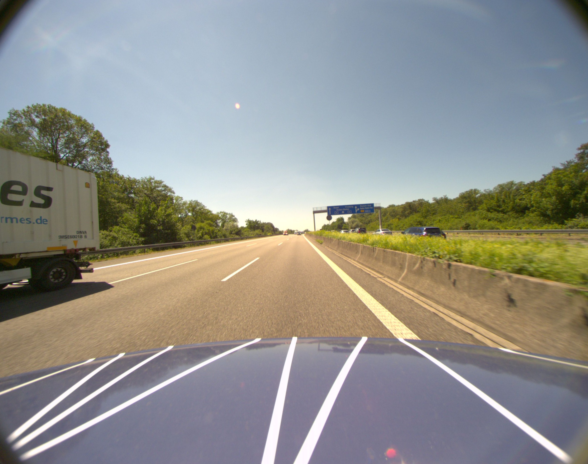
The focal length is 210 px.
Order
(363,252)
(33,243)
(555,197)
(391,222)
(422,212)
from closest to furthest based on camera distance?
(33,243) → (363,252) → (555,197) → (422,212) → (391,222)

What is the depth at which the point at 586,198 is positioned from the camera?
19676mm

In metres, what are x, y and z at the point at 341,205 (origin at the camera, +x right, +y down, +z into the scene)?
(13.35, -8.48, 60.12)

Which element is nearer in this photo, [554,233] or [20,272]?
[20,272]

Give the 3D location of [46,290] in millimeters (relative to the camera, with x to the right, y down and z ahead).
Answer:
(-7303, 1639, 6071)

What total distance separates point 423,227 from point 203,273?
1770 inches

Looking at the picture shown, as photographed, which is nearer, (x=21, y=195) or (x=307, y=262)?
(x=21, y=195)

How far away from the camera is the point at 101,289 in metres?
6.69

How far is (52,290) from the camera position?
6.09 m

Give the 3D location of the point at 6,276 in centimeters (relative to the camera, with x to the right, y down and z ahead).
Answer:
(-748, 109, 534)

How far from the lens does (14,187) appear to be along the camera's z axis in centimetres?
525

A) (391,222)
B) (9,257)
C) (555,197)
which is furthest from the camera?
(391,222)

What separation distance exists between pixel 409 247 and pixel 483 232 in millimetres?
7239

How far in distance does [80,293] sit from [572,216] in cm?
3634

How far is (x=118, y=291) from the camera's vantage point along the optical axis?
636 centimetres

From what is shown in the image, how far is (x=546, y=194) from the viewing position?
21871 mm

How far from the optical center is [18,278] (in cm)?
536

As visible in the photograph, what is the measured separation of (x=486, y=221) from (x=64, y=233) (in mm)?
41304

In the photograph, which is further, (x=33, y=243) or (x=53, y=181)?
(x=53, y=181)

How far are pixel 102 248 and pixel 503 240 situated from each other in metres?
13.2

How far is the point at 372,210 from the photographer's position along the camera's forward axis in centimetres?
5962

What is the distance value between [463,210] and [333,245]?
43157 millimetres

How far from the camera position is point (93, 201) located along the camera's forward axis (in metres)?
7.28
